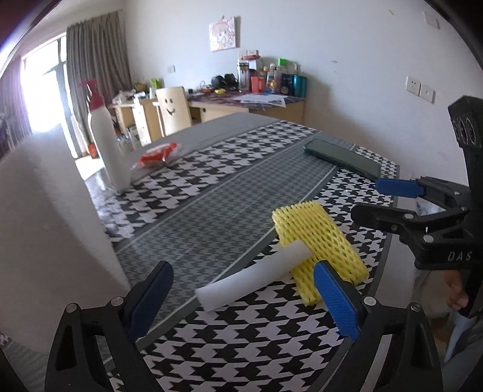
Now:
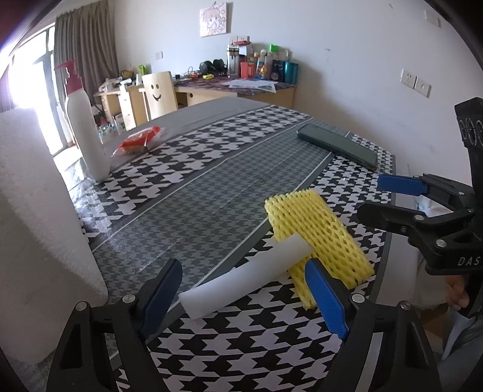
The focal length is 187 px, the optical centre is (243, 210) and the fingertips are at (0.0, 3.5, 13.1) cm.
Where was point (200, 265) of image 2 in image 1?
[215, 266]
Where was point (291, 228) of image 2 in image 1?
[294, 235]
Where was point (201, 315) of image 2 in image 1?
[213, 308]
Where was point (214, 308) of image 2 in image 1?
[225, 303]
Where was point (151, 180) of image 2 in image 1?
[170, 192]
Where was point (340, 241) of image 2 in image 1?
[338, 247]
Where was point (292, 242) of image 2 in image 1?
[295, 247]
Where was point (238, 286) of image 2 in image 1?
[246, 284]
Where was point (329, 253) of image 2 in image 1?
[328, 257]
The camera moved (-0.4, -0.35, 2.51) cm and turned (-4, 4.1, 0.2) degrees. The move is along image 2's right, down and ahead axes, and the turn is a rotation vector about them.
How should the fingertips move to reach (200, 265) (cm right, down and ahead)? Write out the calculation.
Same point in image 1: (215, 266)
Lens distortion: small
Without the rotation = (215, 266) rotated by (4, -4.1, -0.2) degrees = (202, 253)
Shift in y = 253 - 265 = -12 px
Pixels from centre = 253 - 210 = 43 px
Depth = (focal length * move down - pixels from centre * move ahead) / shift = (187 * (-0.35) - 43 * 2.51) / (-12) = (-65.45 - 107.93) / (-12) = -173.38 / (-12) = 14.4 cm
Right of the camera: about -3.4 cm
Down from the camera: about 4.6 cm
Offset = (right, down, depth) - fingertips = (-3.4, 4.6, 14.4) - (0.0, 3.5, 13.1) = (-3.4, 1.1, 1.3) cm
Between the fingers? maybe
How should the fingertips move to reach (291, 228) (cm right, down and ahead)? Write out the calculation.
Same point in image 1: (294, 235)
Lens distortion: small
Without the rotation = (294, 235) rotated by (4, -4.1, -0.2) degrees = (280, 221)
Shift in x = 280 - 291 = -11 px
Pixels from centre = 280 - 243 = 37 px
Depth = (focal length * move right - pixels from centre * move ahead) / shift = (187 * (-0.4) - 37 * 2.51) / (-11) = (-74.8 - 92.87) / (-11) = -167.67 / (-11) = 15.2 cm
Right of the camera: about 4.1 cm
Down from the camera: about 1.5 cm
Offset = (right, down, depth) - fingertips = (4.1, 1.5, 15.2) - (0.0, 3.5, 13.1) = (4.1, -2.0, 2.1) cm
Between the fingers? no
